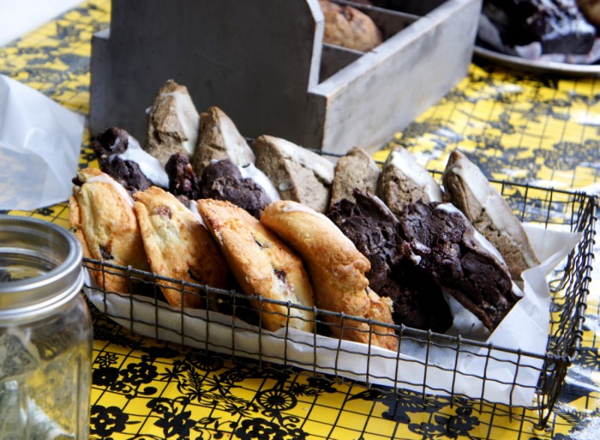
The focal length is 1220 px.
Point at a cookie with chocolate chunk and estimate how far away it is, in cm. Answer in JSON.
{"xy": [261, 264], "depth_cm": 89.7}
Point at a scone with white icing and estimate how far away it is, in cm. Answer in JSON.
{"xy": [489, 212], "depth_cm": 102.1}
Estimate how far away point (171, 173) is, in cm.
104.3
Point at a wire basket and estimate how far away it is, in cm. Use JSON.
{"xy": [410, 341], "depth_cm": 96.0}
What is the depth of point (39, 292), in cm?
69.3
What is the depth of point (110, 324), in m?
0.968
